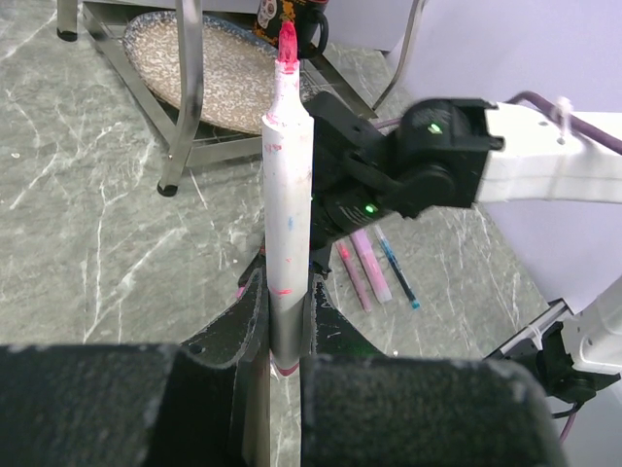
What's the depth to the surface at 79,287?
approximately 36.4 cm
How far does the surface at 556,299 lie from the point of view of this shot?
approximately 78.1 cm
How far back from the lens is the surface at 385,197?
approximately 29.4 cm
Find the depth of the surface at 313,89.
approximately 68.1 cm
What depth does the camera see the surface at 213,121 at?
approximately 47.7 cm
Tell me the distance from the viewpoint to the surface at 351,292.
approximately 52.2 cm
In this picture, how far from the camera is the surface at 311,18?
approximately 60.9 cm
